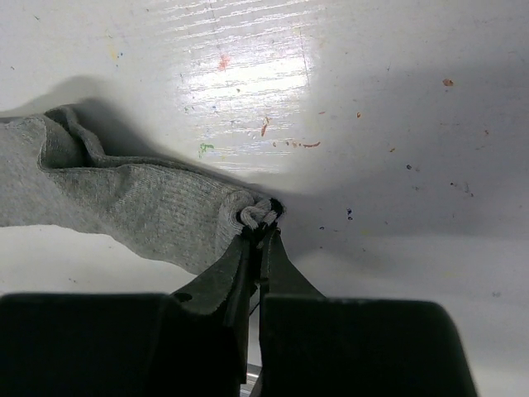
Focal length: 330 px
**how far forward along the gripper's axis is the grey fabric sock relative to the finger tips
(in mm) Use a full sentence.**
The remaining forward travel before the fingers are even with the grey fabric sock is 17 mm.

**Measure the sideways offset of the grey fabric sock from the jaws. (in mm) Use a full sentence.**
The sideways correction needed to align the end effector with the grey fabric sock is 45 mm left.

